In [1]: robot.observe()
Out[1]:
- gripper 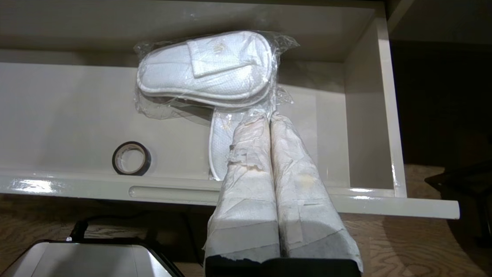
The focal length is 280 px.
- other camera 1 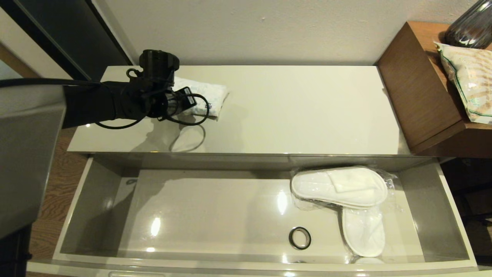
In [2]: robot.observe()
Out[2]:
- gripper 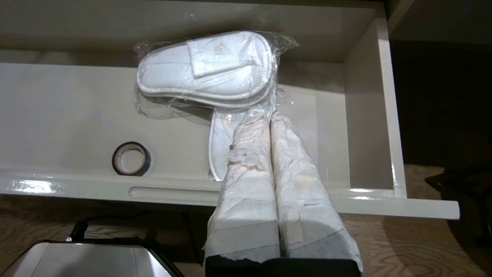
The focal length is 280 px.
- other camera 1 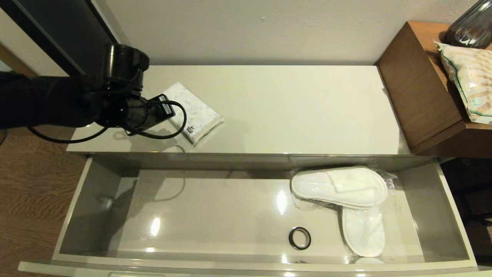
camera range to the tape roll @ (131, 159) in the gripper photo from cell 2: 47.1 centimeters
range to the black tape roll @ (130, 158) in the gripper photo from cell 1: 47.1 centimeters
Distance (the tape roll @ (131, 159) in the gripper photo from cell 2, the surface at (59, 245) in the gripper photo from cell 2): 28.7 centimeters
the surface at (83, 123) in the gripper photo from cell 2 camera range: 48.7 centimeters
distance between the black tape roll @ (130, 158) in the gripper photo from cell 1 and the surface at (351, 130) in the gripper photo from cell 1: 37.1 centimeters
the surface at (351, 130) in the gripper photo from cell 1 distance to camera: 47.1 centimeters
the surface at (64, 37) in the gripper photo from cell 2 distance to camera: 50.9 centimeters
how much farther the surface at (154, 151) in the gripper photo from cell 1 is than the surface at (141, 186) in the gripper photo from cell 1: 14.2 centimeters
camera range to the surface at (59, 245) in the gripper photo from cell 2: 57.1 centimeters
